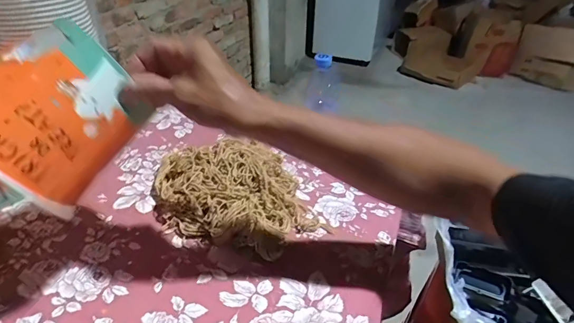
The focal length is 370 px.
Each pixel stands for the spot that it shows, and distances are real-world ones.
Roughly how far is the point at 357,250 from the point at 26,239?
451 millimetres

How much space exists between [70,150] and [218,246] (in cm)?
23.0

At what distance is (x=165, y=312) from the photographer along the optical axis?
1.389ft

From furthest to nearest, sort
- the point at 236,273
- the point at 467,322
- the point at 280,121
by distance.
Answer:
the point at 467,322 > the point at 236,273 > the point at 280,121

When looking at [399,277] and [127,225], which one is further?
[399,277]

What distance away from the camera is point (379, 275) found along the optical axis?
18.24 inches

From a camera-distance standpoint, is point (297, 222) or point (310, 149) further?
point (297, 222)

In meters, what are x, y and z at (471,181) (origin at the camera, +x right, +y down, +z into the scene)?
(0.183, 0.020, 0.367)

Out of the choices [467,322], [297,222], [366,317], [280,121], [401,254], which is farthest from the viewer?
[401,254]

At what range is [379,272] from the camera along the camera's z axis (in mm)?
464

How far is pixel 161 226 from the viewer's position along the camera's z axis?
1.737 ft

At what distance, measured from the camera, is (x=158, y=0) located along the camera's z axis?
1664 mm

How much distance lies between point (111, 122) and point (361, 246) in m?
0.347

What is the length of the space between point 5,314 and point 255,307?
11.01 inches

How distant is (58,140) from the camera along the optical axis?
0.322 meters

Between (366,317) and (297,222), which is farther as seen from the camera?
(297,222)

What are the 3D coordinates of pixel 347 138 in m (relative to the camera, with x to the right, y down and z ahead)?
(0.060, -0.023, 0.364)

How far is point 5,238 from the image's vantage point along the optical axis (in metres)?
0.505

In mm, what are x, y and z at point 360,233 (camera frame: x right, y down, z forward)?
(105, 102, 527)

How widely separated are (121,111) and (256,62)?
2.412 metres

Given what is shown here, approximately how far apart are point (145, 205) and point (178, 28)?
1.524 m

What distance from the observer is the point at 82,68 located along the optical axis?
33.3cm

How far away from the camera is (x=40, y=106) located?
31.2 centimetres
